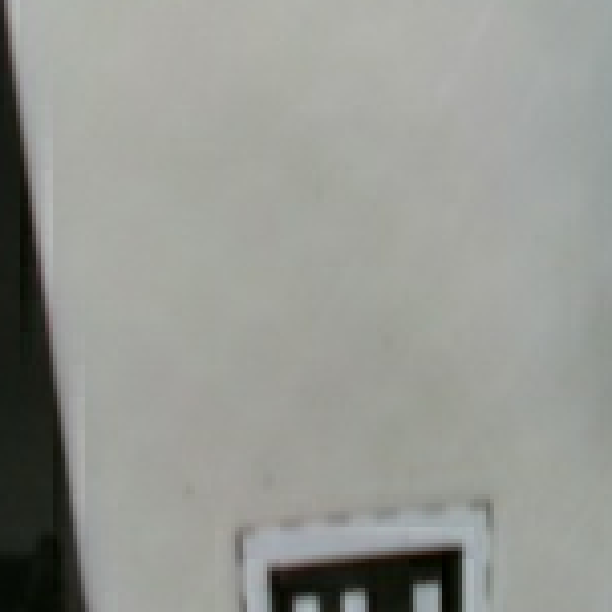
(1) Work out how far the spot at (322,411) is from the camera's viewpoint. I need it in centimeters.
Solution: 6.2 centimeters
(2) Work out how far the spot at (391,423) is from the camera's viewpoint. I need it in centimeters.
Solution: 6.2 centimeters
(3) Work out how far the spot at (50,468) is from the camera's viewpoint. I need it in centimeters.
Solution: 25.7 centimeters
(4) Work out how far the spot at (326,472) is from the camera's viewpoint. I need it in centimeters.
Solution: 6.3 centimeters
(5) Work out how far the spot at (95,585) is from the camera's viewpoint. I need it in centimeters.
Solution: 6.6 centimeters
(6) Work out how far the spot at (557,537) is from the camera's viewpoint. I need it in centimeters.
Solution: 6.4 centimeters
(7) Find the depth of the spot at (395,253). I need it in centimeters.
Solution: 5.8 centimeters
